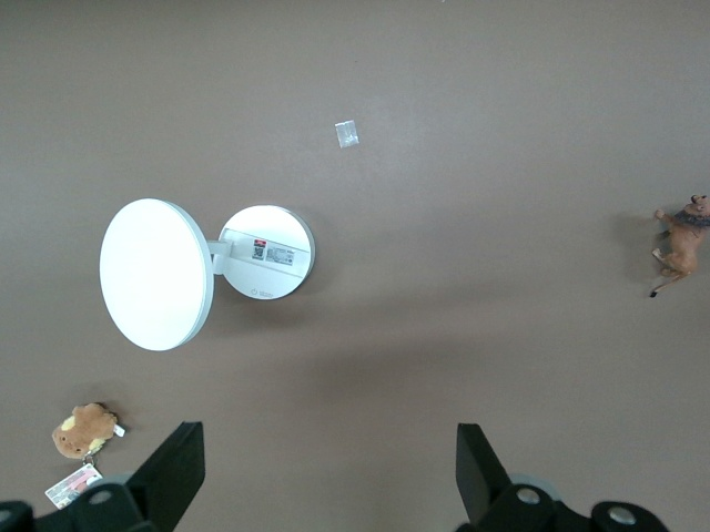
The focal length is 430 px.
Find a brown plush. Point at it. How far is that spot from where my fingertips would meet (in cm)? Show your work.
Where the fingertips would meet: pixel (331, 433), depth ≈ 16.4 cm
Brown plush: pixel (80, 437), depth ≈ 58.3 cm
Forward = object depth - fingertip depth = 58.3 - 16.4 = 41.9 cm
Right of the fingertips ≈ -37.1 cm
Down from the fingertips ≈ 16.6 cm
Straight-line distance = √(forward² + right² + down²) = √(41.9² + (-37.1)² + 16.6²) = 58.4 cm
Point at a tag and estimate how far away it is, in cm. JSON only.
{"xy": [68, 490], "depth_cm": 62.2}
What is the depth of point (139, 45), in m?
0.533
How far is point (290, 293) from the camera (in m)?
0.571
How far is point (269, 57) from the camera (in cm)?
52.9
